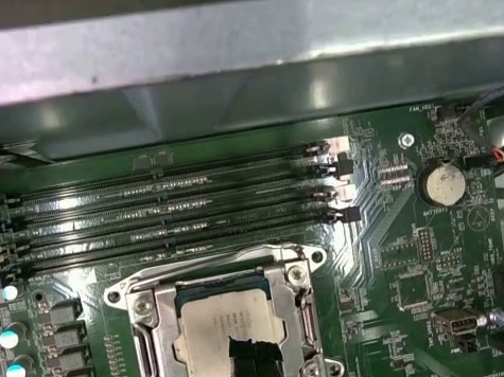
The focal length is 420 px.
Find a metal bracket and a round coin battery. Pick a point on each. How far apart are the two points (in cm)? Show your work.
Metal bracket: at (298, 305), depth: about 19.5 cm
Round coin battery: at (442, 184), depth: about 20.0 cm
Gap across the image: about 9.0 cm
Depth gap = 20.0 - 19.5 = 0.5 cm
Distance = sqrt(gap across the image^2 + depth gap^2) = sqrt(9.0^2 + 0.5^2) = 9.0 cm
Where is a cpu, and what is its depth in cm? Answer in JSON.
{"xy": [221, 329], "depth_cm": 18.8}
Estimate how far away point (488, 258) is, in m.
0.212
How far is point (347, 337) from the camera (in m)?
0.204
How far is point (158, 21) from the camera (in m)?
0.039
